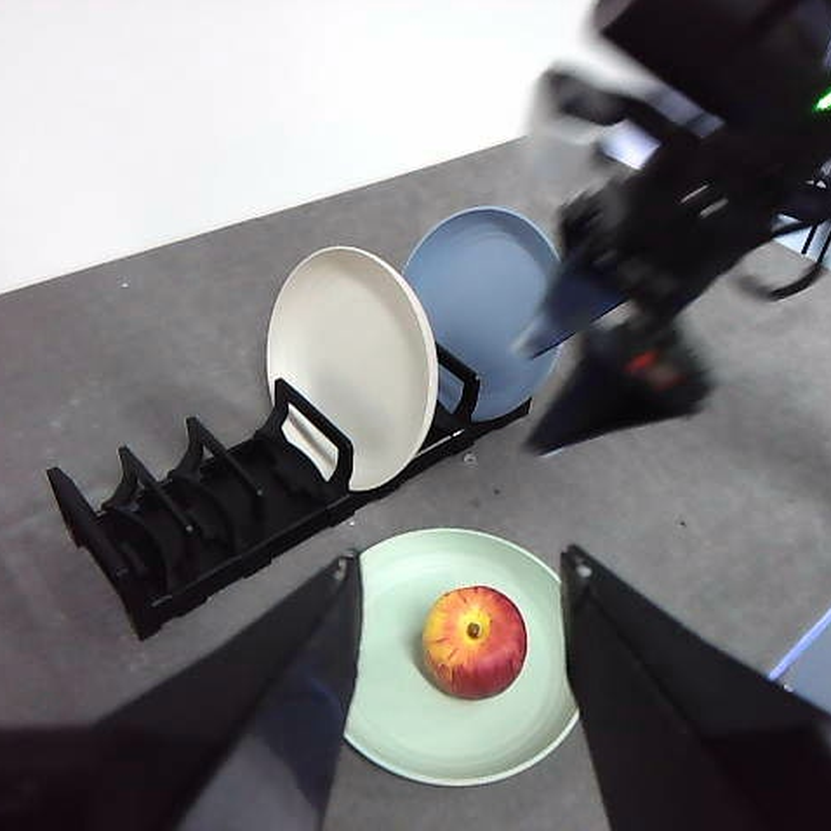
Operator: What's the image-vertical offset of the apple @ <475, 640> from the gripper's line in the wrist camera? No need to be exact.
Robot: Down by 0.25 meters
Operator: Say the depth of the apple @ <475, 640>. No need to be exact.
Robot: 0.51 meters
